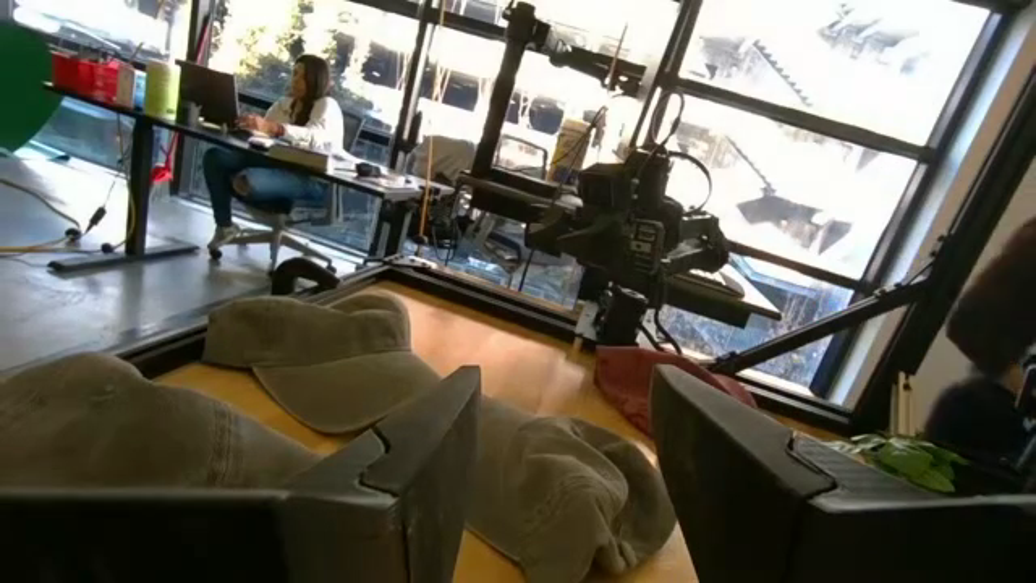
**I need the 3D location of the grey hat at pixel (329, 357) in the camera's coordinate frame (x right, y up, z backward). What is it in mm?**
[-170, -53, -459]

